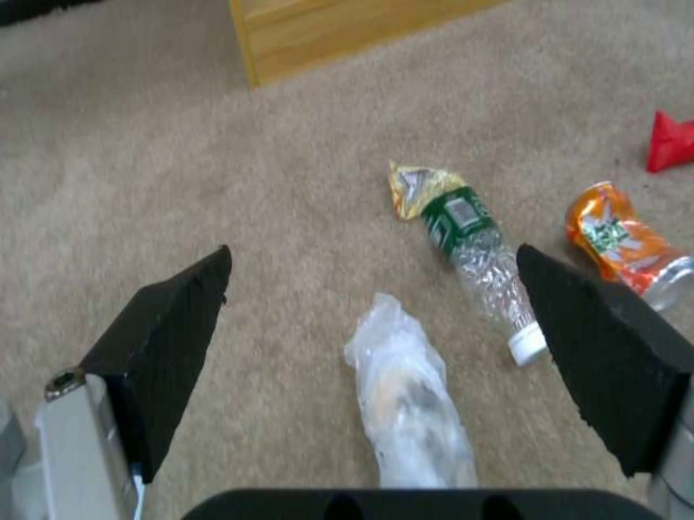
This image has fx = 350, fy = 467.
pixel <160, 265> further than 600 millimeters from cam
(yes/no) no
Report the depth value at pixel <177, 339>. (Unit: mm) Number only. 92
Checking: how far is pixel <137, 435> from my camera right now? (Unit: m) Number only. 0.077
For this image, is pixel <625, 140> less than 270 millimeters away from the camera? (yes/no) no
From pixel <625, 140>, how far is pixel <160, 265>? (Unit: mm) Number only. 486
